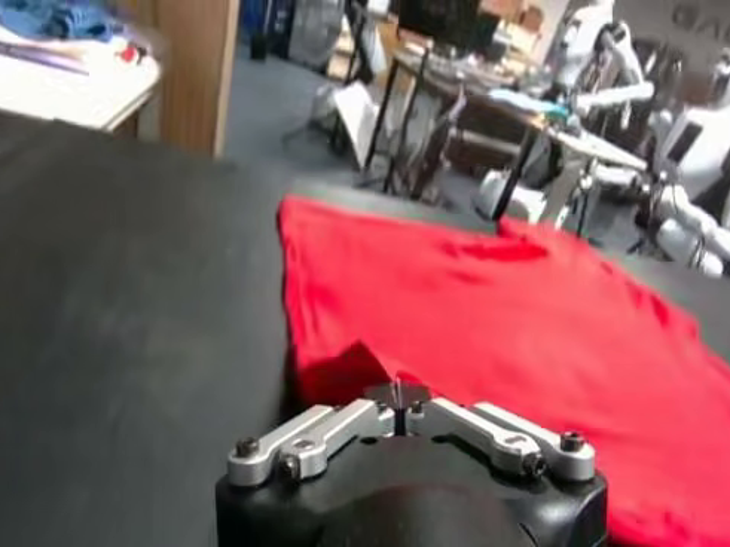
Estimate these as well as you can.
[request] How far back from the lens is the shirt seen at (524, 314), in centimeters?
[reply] Approximately 51.4 cm.
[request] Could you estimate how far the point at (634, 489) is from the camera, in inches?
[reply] Looks like 13.1 in.
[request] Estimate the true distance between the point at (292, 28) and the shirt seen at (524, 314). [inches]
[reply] Estimated: 236.7 in.
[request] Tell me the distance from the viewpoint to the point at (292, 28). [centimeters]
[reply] I'd say 568.8 cm.
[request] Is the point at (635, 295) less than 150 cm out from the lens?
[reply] yes
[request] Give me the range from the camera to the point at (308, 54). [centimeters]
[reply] 572.2 cm from the camera.
